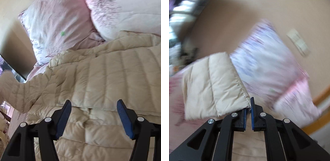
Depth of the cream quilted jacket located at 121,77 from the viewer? 0.206 m
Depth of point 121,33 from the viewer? 0.255 m
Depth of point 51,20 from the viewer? 0.324 m
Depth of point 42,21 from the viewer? 0.337 m
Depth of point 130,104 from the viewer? 0.157 m
